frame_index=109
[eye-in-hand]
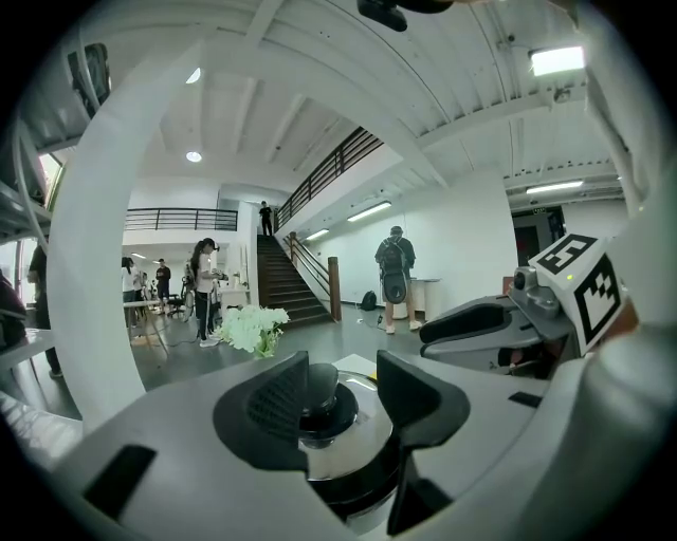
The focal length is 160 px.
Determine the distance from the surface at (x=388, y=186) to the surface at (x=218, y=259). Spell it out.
five hundred eighty-six centimetres

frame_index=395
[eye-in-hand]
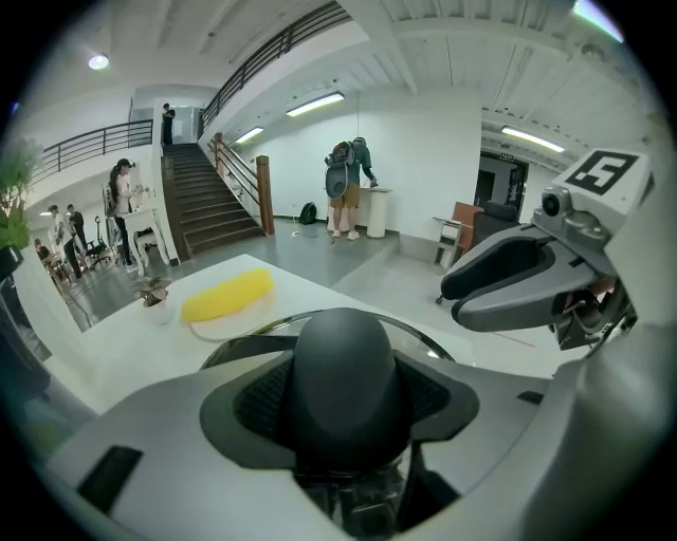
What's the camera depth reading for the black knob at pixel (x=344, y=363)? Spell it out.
nine centimetres

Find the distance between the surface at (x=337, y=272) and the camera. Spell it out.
one hundred forty-two centimetres

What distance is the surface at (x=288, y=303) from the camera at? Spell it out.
twenty-seven centimetres

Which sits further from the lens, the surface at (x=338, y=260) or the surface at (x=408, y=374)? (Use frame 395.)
the surface at (x=338, y=260)

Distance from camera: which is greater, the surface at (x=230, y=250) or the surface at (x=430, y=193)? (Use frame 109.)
the surface at (x=230, y=250)

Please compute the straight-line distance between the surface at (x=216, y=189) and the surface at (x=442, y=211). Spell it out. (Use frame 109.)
seven hundred sixty-one centimetres

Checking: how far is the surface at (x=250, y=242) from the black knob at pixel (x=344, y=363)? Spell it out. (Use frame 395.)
two hundred fifty-four centimetres

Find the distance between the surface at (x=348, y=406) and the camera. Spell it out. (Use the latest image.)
seven centimetres

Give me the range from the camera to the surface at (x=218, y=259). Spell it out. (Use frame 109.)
four hundred ninety-four centimetres

